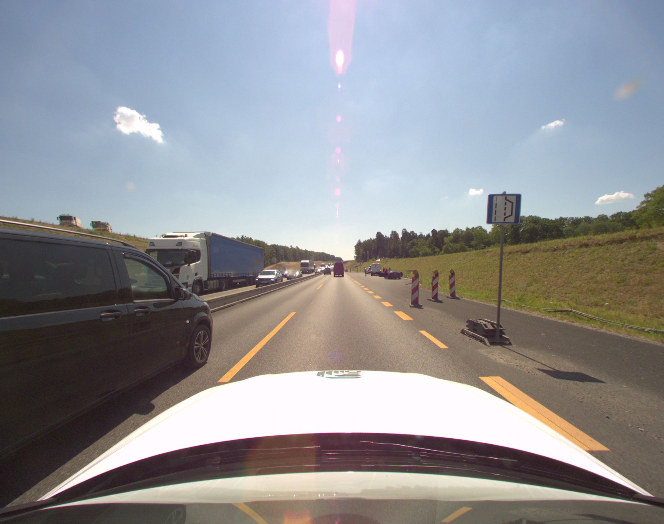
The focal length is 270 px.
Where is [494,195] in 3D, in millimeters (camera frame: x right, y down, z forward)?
(3269, -1307, 5467)

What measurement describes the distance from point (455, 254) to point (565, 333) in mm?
30503

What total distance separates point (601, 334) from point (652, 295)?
5435 millimetres

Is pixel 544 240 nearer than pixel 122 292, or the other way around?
pixel 122 292

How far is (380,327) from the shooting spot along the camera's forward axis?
6.93 m

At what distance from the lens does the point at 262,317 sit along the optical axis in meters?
8.68

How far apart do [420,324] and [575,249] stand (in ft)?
44.7

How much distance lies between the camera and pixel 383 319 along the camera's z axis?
8.21 metres

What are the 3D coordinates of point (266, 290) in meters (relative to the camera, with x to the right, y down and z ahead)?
(-4.24, 1.83, 17.60)

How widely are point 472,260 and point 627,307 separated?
59.9ft

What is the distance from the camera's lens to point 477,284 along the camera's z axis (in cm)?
1952

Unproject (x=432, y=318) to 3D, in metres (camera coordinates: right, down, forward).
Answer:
(3.08, 1.70, 8.30)

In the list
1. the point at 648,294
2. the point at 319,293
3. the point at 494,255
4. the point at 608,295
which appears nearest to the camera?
the point at 648,294

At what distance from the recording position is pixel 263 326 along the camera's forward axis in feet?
24.6

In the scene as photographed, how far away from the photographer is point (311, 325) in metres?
7.38

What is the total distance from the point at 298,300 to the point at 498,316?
848cm

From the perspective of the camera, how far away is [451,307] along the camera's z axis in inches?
409

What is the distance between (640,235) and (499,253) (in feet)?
34.0

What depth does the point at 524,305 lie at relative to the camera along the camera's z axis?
1171cm

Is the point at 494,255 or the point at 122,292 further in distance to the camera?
the point at 494,255

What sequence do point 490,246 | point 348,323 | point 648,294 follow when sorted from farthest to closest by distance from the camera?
point 490,246 → point 648,294 → point 348,323

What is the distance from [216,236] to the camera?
19193 mm

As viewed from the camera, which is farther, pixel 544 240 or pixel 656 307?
pixel 544 240
